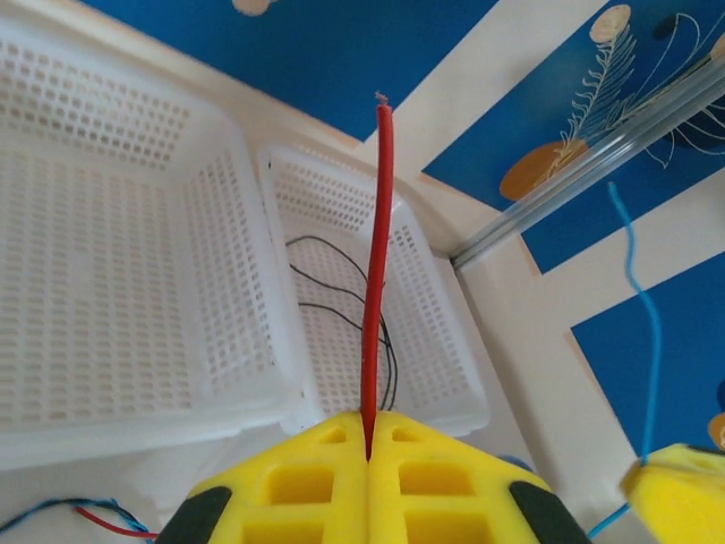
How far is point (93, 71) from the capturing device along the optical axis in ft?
1.318

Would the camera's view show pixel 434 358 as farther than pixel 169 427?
Yes

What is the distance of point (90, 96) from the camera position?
0.416m

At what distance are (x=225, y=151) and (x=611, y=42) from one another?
0.518m

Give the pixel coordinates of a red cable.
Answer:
(376, 261)

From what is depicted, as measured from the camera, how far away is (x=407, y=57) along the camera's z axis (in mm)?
526

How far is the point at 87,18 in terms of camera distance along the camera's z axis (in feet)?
1.330

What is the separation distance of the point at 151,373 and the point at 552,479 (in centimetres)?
68.6

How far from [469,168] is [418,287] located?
249mm

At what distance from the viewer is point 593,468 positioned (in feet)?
2.350

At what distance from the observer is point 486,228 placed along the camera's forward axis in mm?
906

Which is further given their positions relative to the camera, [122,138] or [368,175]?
[368,175]

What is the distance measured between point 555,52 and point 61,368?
25.47 inches

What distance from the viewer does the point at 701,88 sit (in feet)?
2.218

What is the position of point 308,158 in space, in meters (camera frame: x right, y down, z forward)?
(-0.067, -0.139, 0.546)

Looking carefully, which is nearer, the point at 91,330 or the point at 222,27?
the point at 91,330

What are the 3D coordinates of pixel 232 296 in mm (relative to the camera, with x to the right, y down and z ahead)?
(-121, 23, 415)

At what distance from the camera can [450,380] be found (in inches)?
21.61
